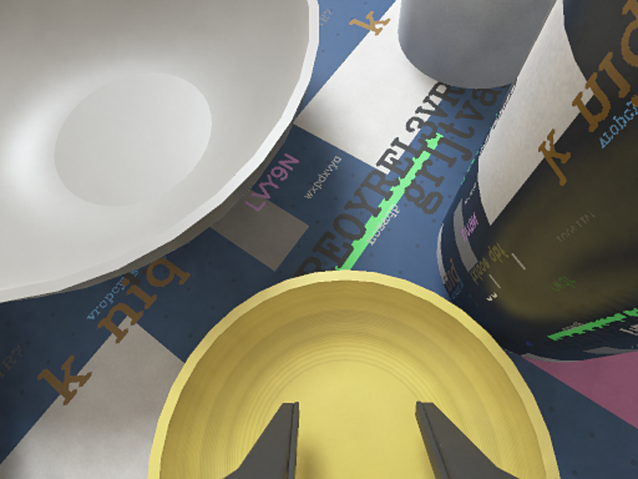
Prompt: how far away is the bowl located at [348, 384] from the camera in this shot
I need it in cm. Digits only.
Response: 12.2

Prompt: For point [330, 39] and point [283, 92], whose distance to the camera is larger?
Response: point [330, 39]

Prompt: Can you tell how far point [84, 164] is from the camera, in cm? Digits only.
Response: 16.2

Prompt: From this vantage point, how far off is point [310, 215], in cm? Digits only.
Response: 14.9

Prompt: How far into the scene is point [257, 26], counting from the camera, in cm? Digits only.
Response: 15.7

Prompt: Find the distance between point [425, 134] and the camera. I need it in cm. Digits only.
Response: 15.8

Prompt: Find the distance between point [616, 445] and the camera. I need it in cm. Digits only.
Response: 11.3

